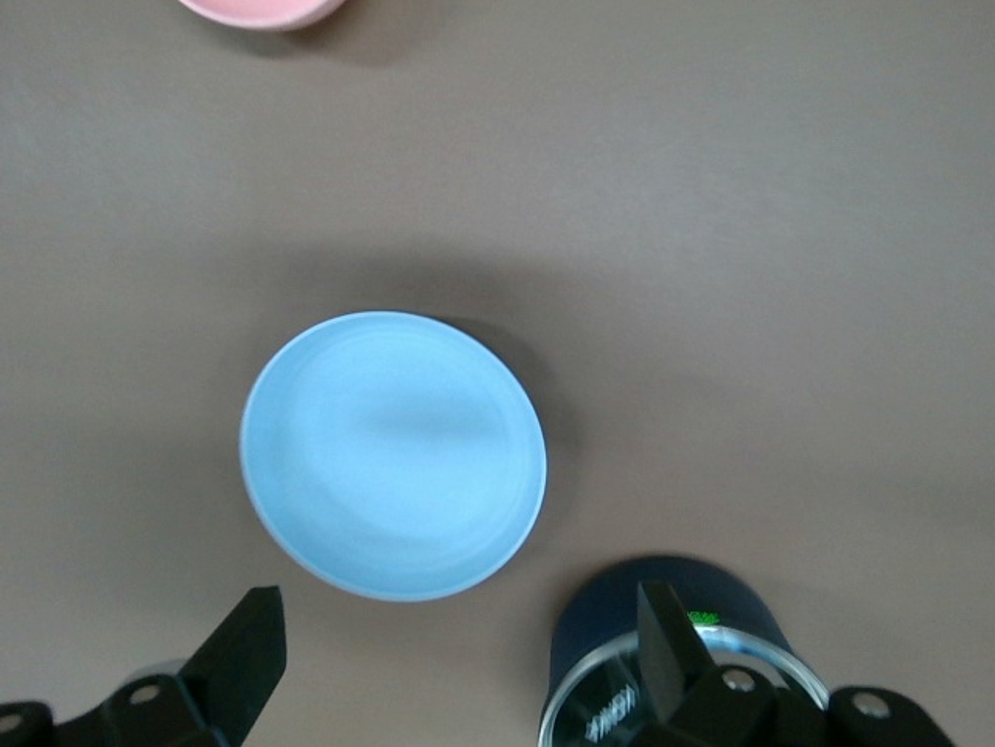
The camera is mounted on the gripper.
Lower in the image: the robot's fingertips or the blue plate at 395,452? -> the robot's fingertips
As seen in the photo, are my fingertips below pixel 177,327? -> yes
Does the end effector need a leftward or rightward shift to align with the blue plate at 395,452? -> left
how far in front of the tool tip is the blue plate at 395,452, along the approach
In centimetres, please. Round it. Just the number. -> 25
